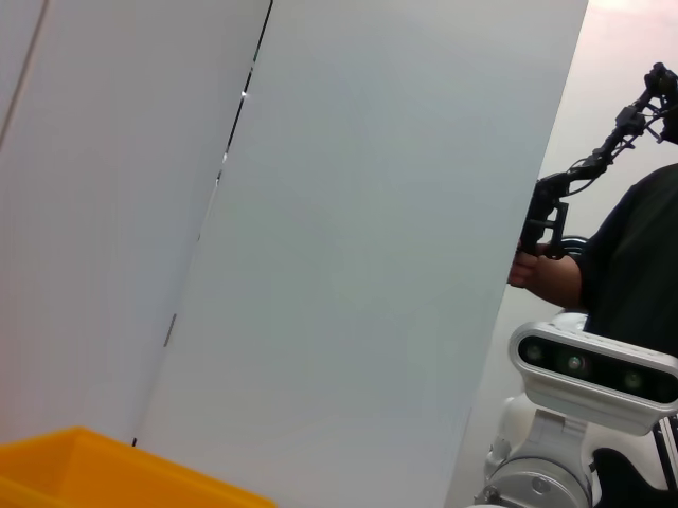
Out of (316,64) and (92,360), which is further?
(316,64)

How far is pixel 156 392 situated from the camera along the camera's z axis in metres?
0.834

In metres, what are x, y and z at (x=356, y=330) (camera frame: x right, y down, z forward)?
(0.032, 0.095, 0.825)

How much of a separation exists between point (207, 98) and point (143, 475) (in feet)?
1.402

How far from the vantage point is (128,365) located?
0.754 m

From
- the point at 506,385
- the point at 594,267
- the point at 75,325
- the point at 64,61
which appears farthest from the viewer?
the point at 506,385

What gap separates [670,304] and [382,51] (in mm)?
547

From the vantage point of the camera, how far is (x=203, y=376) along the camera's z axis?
83.2 centimetres

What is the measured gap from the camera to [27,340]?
21.50 inches

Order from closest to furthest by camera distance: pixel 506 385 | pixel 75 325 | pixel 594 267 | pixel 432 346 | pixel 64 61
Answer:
pixel 64 61 < pixel 75 325 < pixel 432 346 < pixel 594 267 < pixel 506 385

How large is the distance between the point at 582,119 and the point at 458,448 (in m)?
2.052

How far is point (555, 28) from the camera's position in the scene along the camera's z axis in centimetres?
83.6

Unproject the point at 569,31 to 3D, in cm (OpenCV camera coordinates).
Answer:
(30.5, -29.0, 83.5)

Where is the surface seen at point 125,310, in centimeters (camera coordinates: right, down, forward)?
(-22.4, 5.9, 70.4)

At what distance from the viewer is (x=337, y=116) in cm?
84.5

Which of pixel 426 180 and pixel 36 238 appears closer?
pixel 36 238

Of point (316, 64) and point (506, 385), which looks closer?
point (316, 64)

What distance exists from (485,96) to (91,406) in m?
0.601

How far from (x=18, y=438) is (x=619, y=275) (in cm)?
90.3

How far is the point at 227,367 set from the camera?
0.831 metres

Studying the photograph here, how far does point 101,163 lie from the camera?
57.8 centimetres

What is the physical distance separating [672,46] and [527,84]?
6.884ft

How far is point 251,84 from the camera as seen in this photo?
854 mm
